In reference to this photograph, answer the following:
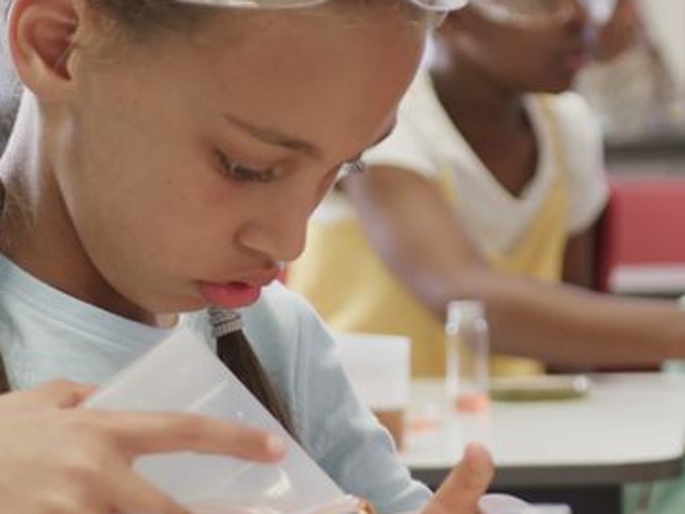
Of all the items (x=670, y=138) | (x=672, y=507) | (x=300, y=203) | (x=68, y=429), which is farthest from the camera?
(x=670, y=138)

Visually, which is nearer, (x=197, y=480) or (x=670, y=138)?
(x=197, y=480)

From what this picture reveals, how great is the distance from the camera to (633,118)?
182 inches

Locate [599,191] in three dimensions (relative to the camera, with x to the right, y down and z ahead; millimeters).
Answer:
(381, -97, 3299)

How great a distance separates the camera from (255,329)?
4.69ft

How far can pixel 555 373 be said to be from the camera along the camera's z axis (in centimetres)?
316

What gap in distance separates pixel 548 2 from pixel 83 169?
1.84 m

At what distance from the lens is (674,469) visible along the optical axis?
2.04 m

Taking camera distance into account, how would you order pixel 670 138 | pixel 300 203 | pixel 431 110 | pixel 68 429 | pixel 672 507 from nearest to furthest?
pixel 68 429 → pixel 300 203 → pixel 672 507 → pixel 431 110 → pixel 670 138

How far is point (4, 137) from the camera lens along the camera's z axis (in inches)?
55.7

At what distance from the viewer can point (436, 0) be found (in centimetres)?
122

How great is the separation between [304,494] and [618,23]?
10.1 feet

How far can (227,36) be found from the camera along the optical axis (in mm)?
1197

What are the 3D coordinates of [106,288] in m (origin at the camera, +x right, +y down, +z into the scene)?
(-0.14, 0.02, 1.34)

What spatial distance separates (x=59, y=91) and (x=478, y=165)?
6.07 feet

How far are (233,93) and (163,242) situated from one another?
0.32ft

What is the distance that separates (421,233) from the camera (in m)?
2.89

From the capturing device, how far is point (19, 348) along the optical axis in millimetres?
1300

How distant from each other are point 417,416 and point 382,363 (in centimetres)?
30

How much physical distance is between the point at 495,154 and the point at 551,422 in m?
0.87

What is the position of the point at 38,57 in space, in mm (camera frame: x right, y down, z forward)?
(-168, -110, 1259)

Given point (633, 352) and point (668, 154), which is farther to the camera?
point (668, 154)
